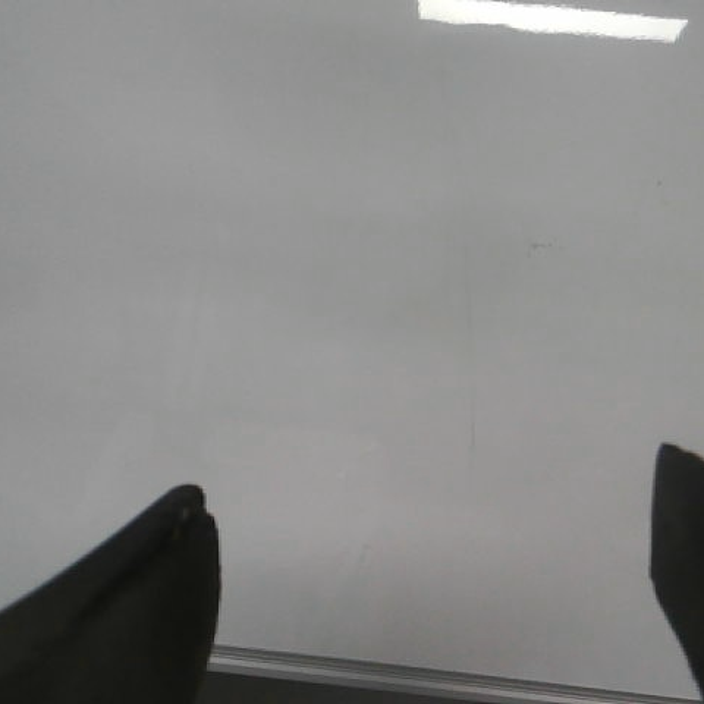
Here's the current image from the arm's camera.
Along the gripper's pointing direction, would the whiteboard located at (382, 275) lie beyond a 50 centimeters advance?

no

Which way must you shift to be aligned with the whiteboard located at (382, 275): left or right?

left

